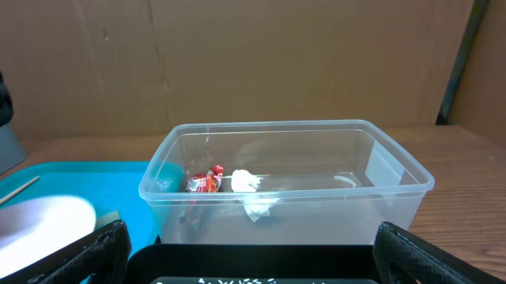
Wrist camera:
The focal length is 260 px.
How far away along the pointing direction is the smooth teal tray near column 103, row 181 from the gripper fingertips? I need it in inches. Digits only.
11.7

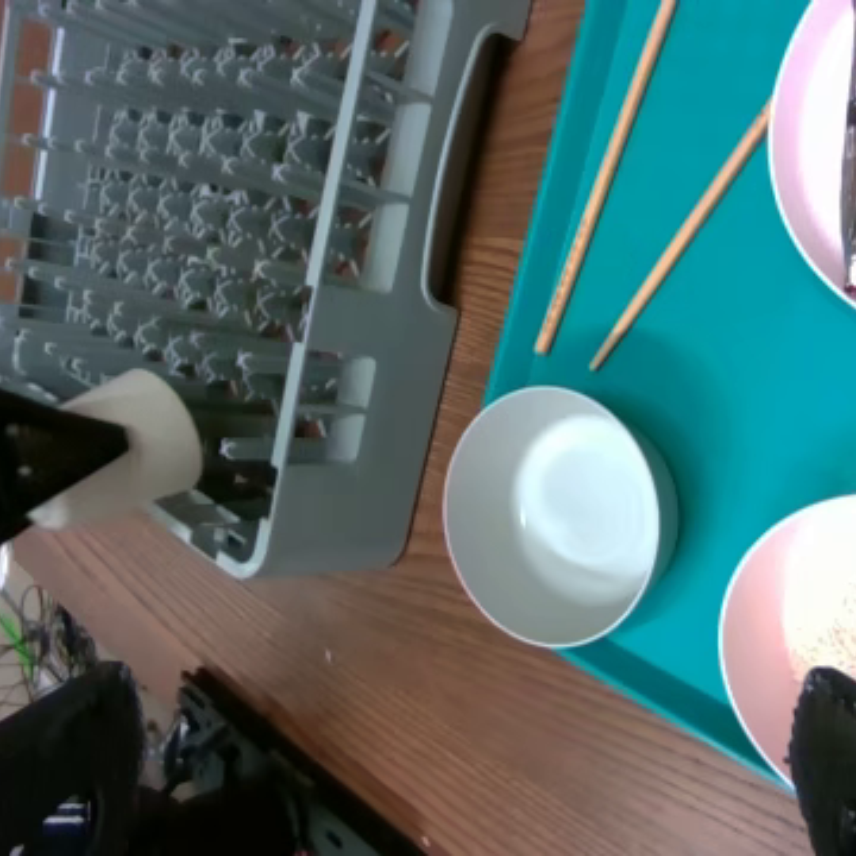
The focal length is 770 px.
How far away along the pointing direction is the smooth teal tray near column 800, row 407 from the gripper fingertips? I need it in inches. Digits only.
9.2

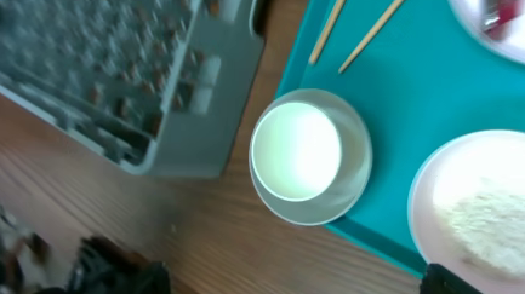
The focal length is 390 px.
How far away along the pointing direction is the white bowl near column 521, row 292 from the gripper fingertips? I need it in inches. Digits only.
5.2

